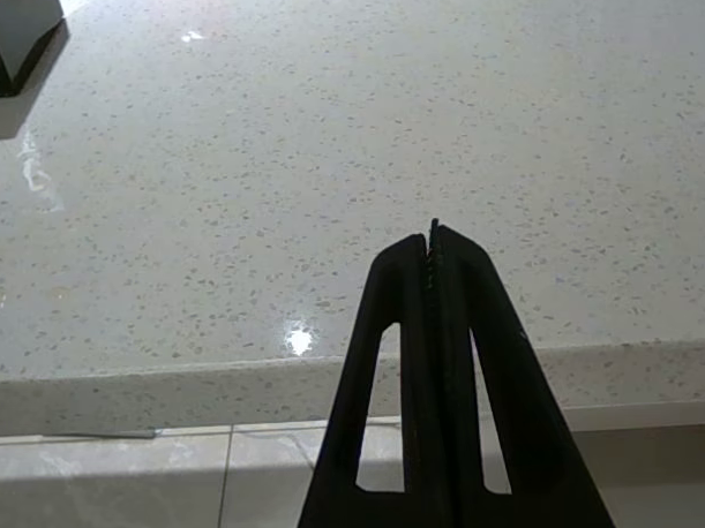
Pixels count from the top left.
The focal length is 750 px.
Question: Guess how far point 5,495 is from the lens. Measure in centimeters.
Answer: approximately 125.4 centimeters

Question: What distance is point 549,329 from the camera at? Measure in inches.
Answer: approximately 12.1 inches

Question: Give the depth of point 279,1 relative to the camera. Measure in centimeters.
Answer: approximately 57.8 centimeters

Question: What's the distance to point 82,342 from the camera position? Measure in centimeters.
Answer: approximately 31.9 centimeters

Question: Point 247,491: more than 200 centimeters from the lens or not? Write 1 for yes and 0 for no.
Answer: 0

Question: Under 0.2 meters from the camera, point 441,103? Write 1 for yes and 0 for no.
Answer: 0

